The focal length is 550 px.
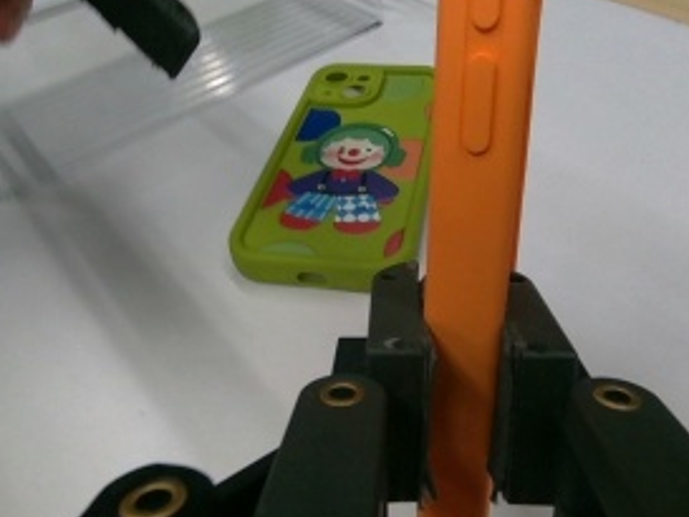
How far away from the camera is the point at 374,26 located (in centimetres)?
36.2

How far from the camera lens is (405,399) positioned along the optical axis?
0.249 feet

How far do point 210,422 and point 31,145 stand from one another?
21.2cm

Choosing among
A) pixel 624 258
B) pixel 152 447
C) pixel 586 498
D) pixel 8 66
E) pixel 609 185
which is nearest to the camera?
pixel 586 498

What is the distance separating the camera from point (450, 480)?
0.087 meters

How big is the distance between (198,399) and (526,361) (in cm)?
14.3

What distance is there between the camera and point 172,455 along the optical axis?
0.178 metres

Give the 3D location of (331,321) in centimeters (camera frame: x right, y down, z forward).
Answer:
(-0.4, 2.3, 20.4)

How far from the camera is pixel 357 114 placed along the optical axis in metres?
0.277

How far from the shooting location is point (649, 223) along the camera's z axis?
0.703 feet

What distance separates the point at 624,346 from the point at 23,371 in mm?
215

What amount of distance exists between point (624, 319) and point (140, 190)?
0.730 ft

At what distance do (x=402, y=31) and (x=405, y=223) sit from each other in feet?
0.618

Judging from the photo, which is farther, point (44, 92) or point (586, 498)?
point (44, 92)

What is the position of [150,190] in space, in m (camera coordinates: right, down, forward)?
(-0.092, -0.033, 0.273)

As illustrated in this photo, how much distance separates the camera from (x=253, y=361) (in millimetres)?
197

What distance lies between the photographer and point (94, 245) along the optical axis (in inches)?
9.91

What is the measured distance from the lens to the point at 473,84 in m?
0.069

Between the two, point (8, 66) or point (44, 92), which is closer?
point (8, 66)

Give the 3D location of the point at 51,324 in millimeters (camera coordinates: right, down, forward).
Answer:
(-114, 26, 224)

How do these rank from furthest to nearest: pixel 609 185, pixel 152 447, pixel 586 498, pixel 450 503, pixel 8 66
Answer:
pixel 8 66 → pixel 609 185 → pixel 152 447 → pixel 450 503 → pixel 586 498

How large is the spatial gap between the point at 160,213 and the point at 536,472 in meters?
0.222

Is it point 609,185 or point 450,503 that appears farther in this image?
point 609,185
